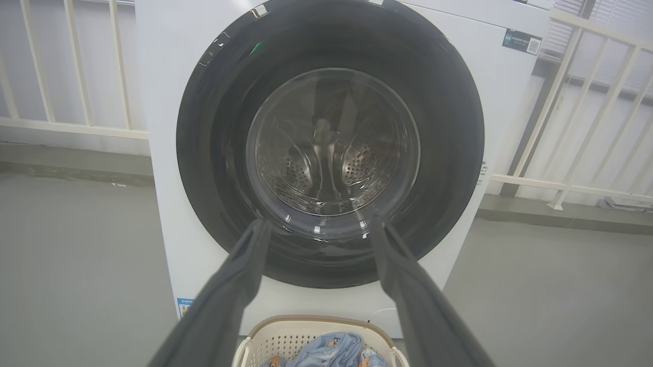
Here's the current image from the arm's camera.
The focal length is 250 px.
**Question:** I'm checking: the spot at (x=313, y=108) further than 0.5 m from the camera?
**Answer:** no

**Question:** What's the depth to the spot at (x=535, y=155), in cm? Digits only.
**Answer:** 126.4

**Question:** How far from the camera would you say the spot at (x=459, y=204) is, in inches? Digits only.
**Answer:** 16.4

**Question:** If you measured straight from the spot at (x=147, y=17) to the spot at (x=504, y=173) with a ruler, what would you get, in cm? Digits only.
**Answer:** 161.2

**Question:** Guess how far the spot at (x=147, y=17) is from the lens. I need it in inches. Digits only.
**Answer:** 11.9

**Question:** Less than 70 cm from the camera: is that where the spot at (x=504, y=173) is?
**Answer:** no

